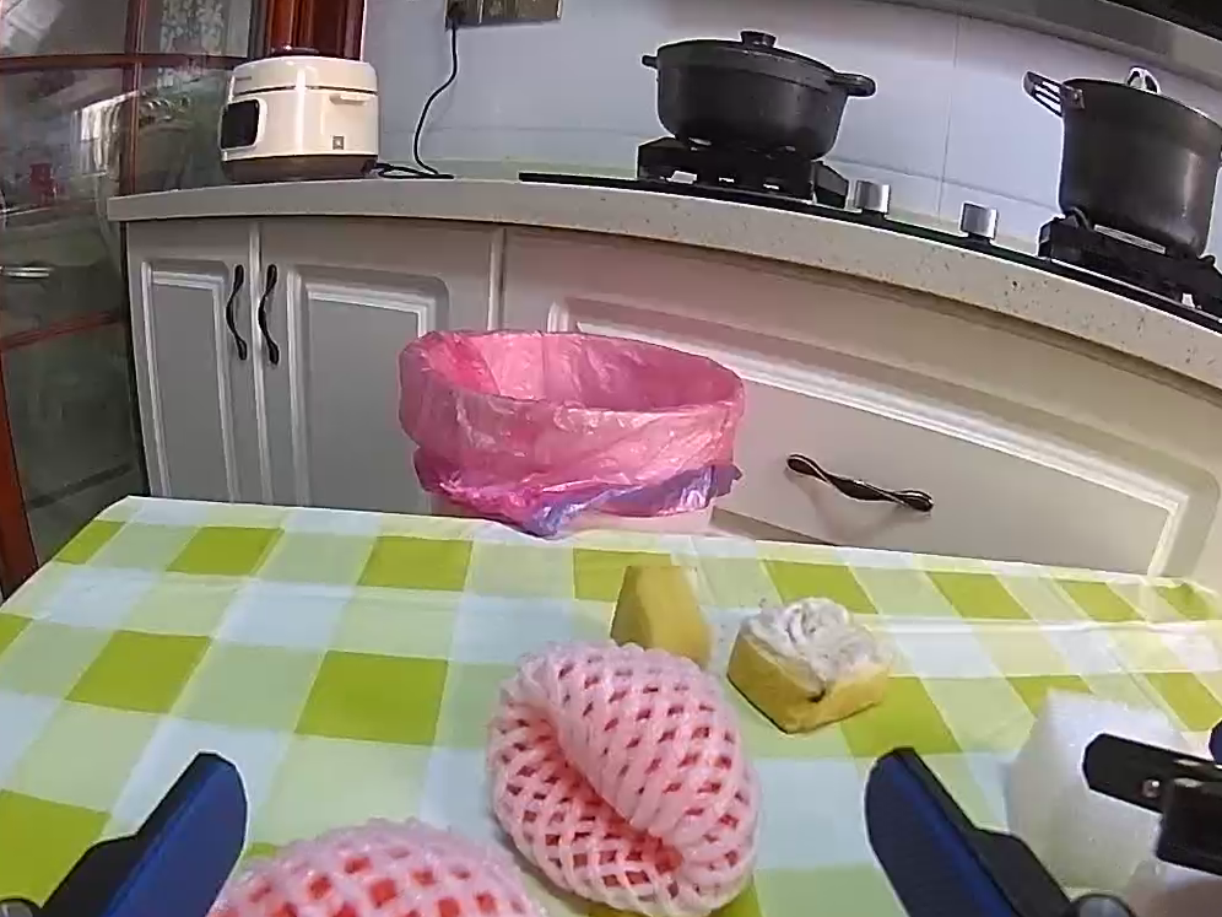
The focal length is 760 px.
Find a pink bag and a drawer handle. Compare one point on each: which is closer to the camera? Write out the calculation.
Pink bag: at (535, 430), depth ≈ 44.7 cm
Drawer handle: at (801, 464), depth ≈ 61.4 cm
Depths: 44.7 < 61.4
Closer: pink bag
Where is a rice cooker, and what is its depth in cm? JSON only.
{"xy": [297, 109], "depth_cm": 103.6}
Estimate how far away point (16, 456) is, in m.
1.115
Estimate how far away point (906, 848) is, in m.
0.097
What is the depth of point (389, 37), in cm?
126.9
